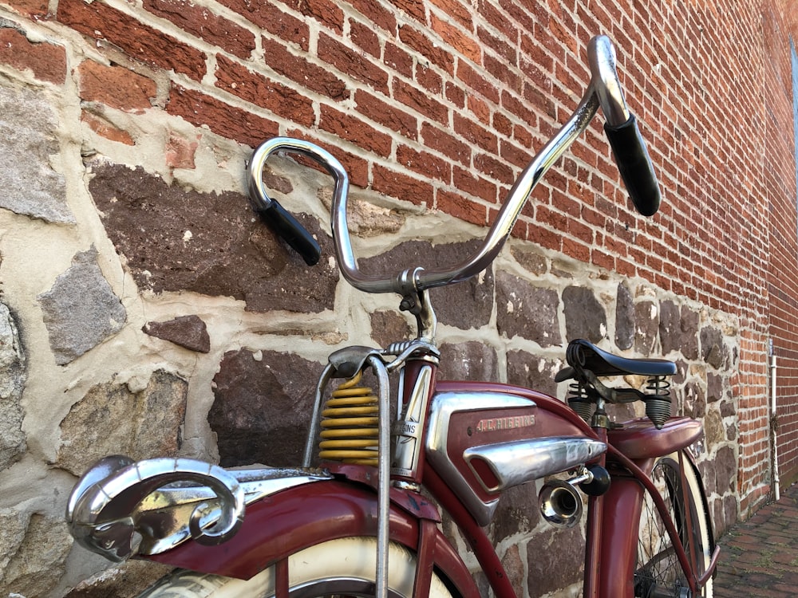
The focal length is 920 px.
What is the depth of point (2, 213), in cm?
98.4
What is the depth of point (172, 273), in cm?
113.3
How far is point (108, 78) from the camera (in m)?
1.093
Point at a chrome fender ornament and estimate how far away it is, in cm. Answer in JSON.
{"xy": [133, 485], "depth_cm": 77.9}
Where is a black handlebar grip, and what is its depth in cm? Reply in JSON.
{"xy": [634, 166], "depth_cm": 108.3}
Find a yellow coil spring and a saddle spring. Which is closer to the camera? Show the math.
Yellow coil spring: at (350, 424), depth ≈ 98.6 cm
Saddle spring: at (657, 400), depth ≈ 152.7 cm
Depths: 98.6 < 152.7
Answer: yellow coil spring
